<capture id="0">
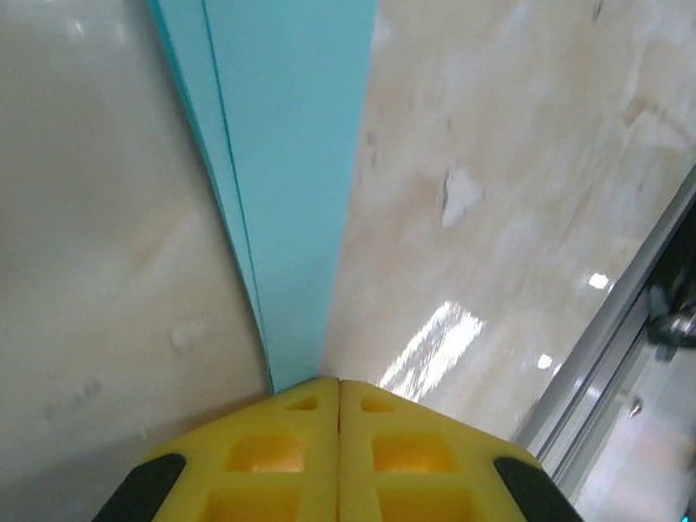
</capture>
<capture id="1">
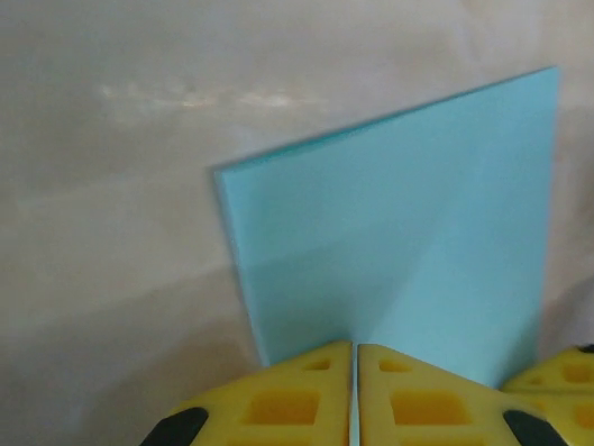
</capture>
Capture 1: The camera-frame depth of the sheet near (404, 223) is 95 millimetres.
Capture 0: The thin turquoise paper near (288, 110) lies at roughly 73 millimetres from the camera.
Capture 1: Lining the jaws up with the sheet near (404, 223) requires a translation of 10 millimetres right and 26 millimetres up.
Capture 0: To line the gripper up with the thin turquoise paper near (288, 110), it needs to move 8 millimetres left.
